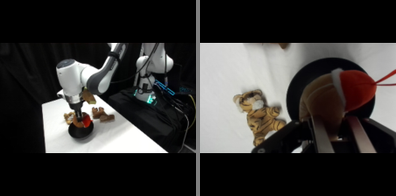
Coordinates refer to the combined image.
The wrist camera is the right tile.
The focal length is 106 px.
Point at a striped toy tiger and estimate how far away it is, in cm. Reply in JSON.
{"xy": [258, 114], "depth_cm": 27.0}
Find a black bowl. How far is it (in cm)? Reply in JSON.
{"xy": [298, 87], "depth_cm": 24.1}
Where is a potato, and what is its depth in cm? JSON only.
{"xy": [327, 98], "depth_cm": 11.3}
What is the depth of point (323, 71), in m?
0.237
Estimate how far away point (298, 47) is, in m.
0.245
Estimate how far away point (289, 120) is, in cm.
30.4
